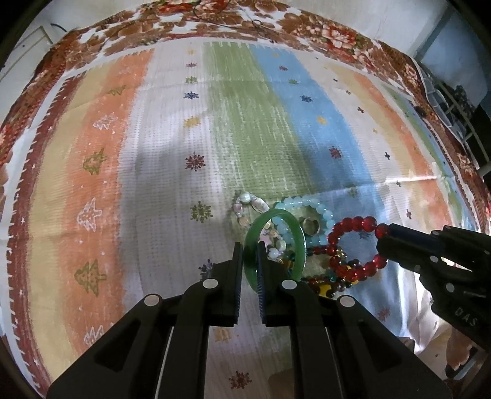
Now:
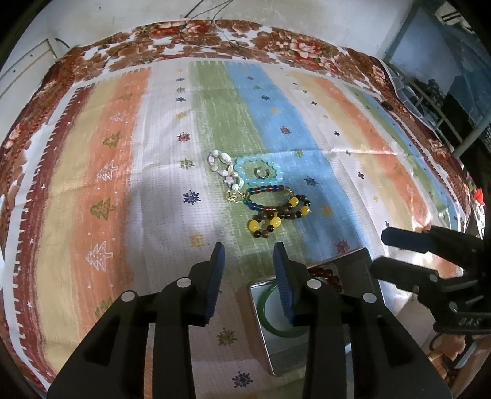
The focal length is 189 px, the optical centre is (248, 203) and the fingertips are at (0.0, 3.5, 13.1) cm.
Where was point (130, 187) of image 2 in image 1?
[121, 247]
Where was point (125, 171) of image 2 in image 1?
[112, 219]
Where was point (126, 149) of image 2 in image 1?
[111, 179]
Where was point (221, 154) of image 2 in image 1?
[254, 199]
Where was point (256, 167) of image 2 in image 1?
[301, 217]
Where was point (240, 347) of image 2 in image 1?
out of view
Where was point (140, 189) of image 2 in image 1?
[136, 253]
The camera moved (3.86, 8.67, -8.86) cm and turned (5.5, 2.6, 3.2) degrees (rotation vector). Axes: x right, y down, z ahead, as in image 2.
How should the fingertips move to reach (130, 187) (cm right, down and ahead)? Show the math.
In image 1: (121, 247)
Lens distortion: too large to triangulate
Estimated depth ≈ 22.6 cm
Right of the camera ≈ -16.6 cm
Down from the camera ≈ -2.2 cm
Offset = (right, down, depth) - fingertips = (-16.6, -2.2, 22.6) - (0.0, 3.5, 13.1) = (-16.6, -5.7, 9.5) cm
Would the fingertips close on that exact spot? no
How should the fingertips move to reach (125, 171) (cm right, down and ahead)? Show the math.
In image 1: (112, 219)
Lens distortion: too large to triangulate
Estimated depth ≈ 23.5 cm
Right of the camera ≈ -18.3 cm
Down from the camera ≈ -4.7 cm
Offset = (right, down, depth) - fingertips = (-18.3, -4.7, 23.5) - (0.0, 3.5, 13.1) = (-18.3, -8.2, 10.4) cm
Would the fingertips close on that exact spot? no
